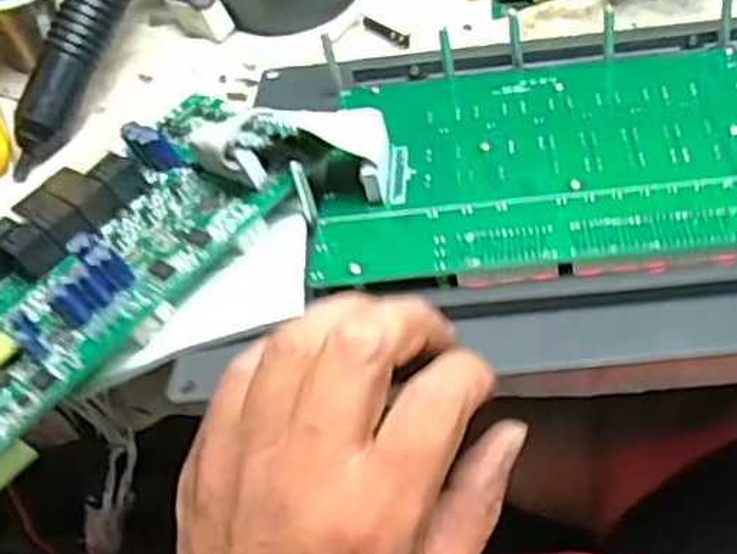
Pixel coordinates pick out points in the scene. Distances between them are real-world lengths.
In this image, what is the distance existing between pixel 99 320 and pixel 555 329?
8.27 inches

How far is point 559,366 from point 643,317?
0.048 metres

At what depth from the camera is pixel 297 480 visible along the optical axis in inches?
9.12

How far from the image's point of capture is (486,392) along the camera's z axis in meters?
0.246

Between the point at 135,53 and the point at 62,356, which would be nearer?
the point at 62,356

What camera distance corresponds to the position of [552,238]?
0.306 metres

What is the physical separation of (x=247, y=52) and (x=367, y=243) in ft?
0.595

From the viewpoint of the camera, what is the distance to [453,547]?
0.847 feet

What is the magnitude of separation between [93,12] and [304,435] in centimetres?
27.8

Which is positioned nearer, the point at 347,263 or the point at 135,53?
the point at 347,263

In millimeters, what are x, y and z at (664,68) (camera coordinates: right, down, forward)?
(139, -98, 378)

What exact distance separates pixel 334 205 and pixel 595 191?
10.7 centimetres

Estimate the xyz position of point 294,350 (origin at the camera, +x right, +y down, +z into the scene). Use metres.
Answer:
(-0.021, 0.022, 0.244)

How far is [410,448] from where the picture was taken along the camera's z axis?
0.229m

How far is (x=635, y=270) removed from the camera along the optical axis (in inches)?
11.99

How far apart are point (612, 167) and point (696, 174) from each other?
0.110 feet

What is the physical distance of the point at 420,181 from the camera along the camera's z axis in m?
0.349

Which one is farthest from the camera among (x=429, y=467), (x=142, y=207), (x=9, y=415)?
(x=142, y=207)

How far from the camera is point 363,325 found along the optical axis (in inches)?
9.50

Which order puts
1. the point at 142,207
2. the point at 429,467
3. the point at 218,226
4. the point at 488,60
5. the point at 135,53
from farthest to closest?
the point at 135,53, the point at 488,60, the point at 142,207, the point at 218,226, the point at 429,467

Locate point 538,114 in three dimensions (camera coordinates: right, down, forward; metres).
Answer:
(0.077, -0.072, 0.367)

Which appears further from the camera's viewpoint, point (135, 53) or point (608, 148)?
point (135, 53)

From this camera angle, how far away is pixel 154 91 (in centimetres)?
45.5
